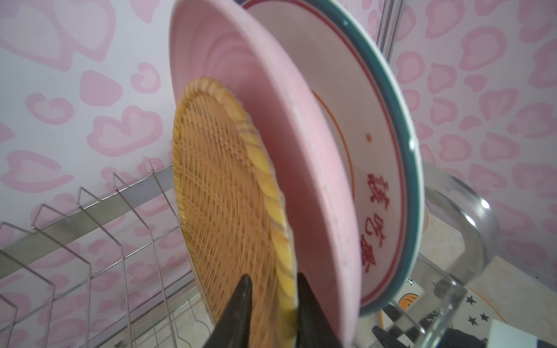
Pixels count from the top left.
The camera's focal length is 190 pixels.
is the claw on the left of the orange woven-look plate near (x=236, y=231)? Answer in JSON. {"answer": false}
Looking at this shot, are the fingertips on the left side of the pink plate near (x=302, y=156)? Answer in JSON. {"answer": true}
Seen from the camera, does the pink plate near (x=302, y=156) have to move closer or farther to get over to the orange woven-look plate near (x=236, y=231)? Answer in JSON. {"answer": "farther"}
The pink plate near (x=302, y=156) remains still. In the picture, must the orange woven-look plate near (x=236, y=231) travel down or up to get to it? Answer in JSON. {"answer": "up"}
